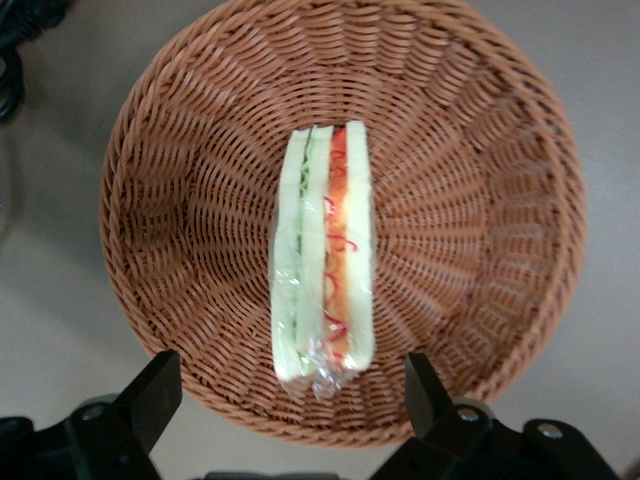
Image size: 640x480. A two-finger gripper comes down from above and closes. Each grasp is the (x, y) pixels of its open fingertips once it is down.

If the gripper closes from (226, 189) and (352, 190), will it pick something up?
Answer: No

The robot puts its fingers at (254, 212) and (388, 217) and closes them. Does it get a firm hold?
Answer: Yes

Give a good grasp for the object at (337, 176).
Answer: [[249, 250], [394, 246]]

